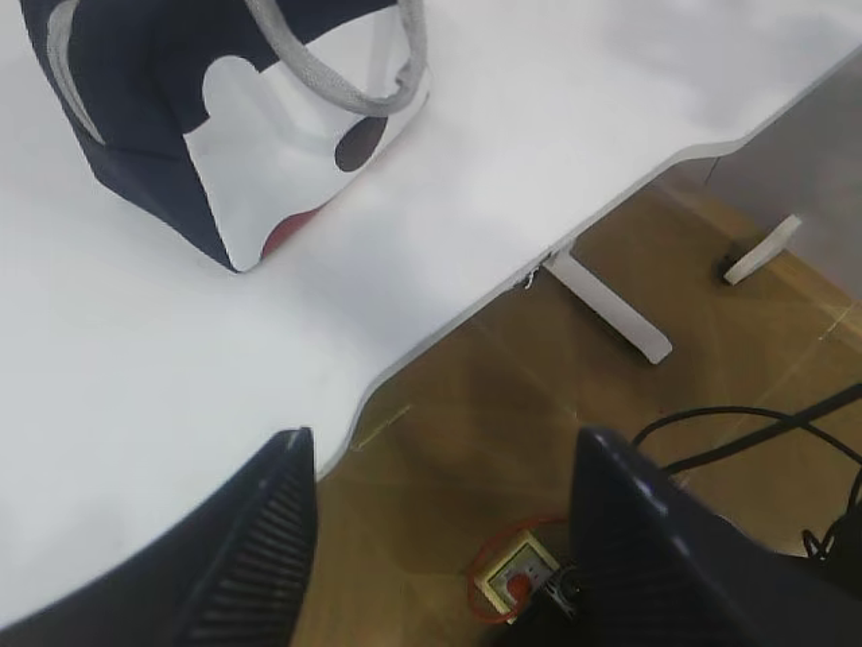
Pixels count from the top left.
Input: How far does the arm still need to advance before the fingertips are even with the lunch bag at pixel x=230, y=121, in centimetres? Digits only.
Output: 28.5
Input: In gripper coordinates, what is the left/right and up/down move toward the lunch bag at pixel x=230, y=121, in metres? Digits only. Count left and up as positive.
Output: (0.117, 0.036)
